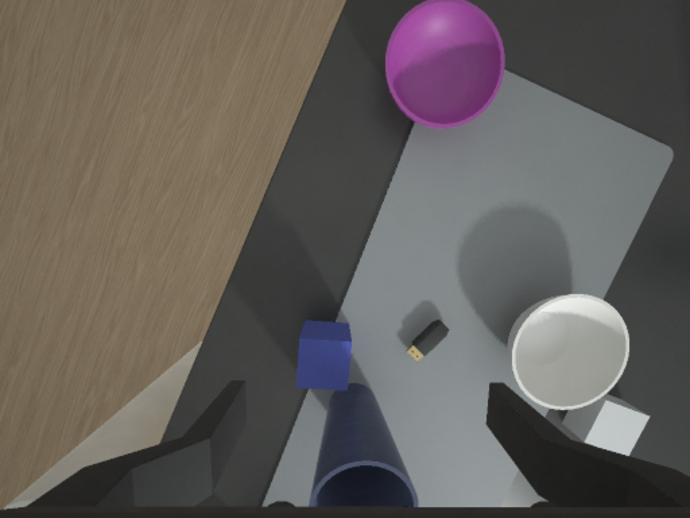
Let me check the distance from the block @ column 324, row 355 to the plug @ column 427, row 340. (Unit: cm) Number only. 9.7
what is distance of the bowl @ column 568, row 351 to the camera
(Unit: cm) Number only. 25.0
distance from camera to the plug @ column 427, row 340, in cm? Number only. 23.8
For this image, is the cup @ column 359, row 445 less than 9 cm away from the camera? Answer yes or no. No
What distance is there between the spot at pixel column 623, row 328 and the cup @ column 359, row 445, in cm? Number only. 23.6
